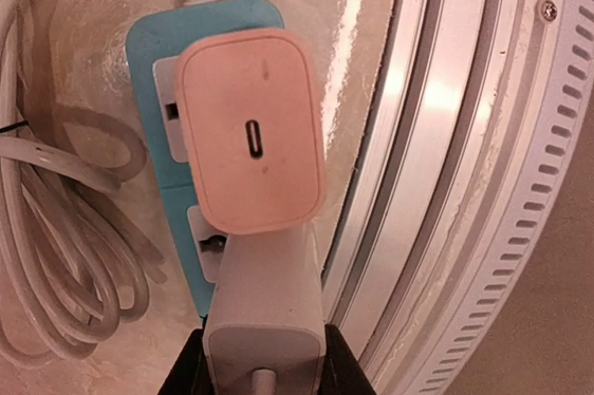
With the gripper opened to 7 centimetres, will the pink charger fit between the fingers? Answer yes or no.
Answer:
Yes
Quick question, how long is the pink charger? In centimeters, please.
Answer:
~4.3 centimetres
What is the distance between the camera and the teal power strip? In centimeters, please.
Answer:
~10.4 centimetres
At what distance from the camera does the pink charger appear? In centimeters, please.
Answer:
~7.4 centimetres
